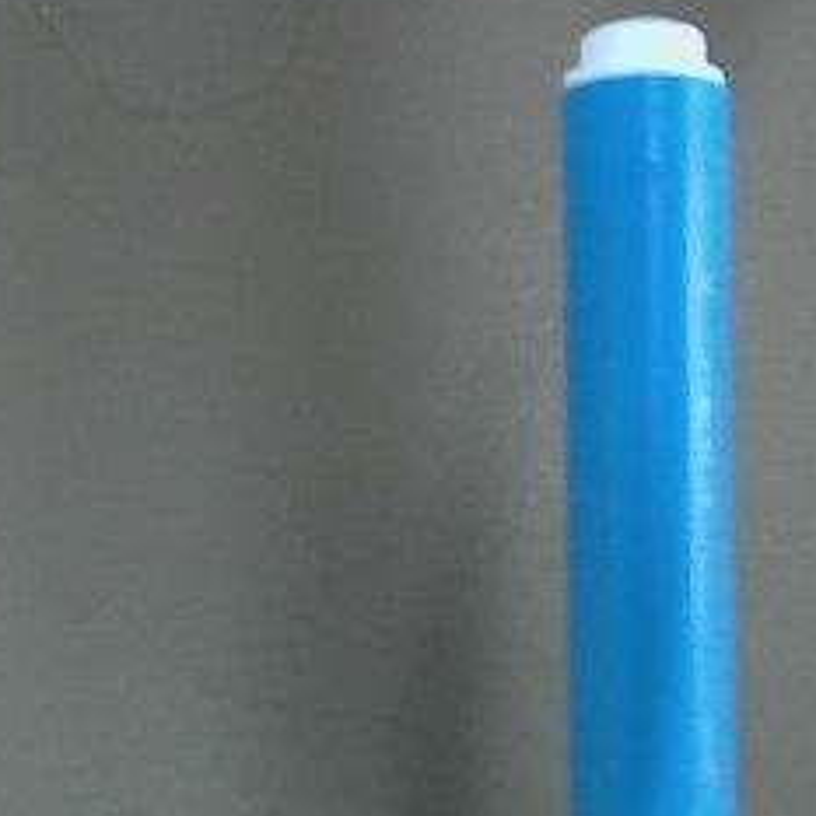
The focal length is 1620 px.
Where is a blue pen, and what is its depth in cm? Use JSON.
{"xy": [646, 99], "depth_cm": 15.5}
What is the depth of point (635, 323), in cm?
15.5
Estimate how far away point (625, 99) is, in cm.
15.6
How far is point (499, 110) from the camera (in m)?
0.31
